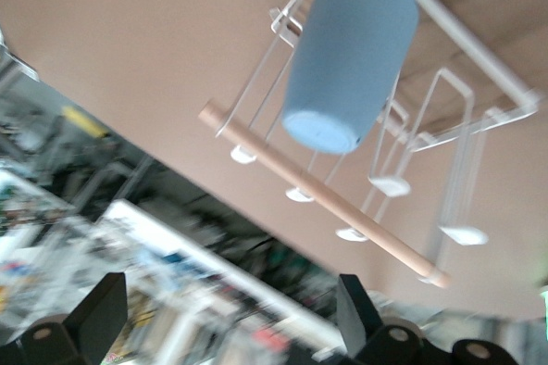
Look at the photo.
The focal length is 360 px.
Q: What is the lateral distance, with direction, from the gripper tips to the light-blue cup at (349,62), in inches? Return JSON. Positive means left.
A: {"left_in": -2.6}
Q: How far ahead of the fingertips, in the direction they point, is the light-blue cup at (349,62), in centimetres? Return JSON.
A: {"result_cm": 5.7}
